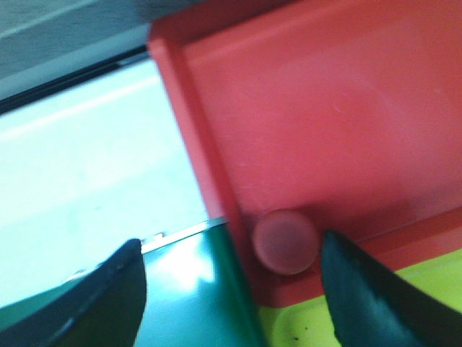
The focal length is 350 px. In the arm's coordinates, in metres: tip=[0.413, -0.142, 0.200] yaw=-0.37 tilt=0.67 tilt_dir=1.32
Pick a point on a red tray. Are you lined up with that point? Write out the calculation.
Red tray: pixel (318, 108)
Spot straight below the gripper: (256, 269)
Error right in the image ≈ 0.057 m
Error up in the image ≈ 0.130 m
Image right, in the arm's axes = (cos(yaw), sin(yaw)) = (cos(-0.37), sin(-0.37)) = (0.932, -0.362)
Image up, in the arm's axes = (-sin(yaw), cos(yaw)) = (0.362, 0.932)
Move = error right × image right + error up × image up = 0.057 × (0.932, -0.362) + 0.130 × (0.362, 0.932) = (0.100, 0.101) m
Target = tip + move = (0.413, -0.142) + (0.100, 0.101) = (0.513, -0.041) m
Length of the move = √(0.100² + 0.101²) = 0.142 m
Lined up (within 0.02 m)? 0.142 ≥ 0.02, so no
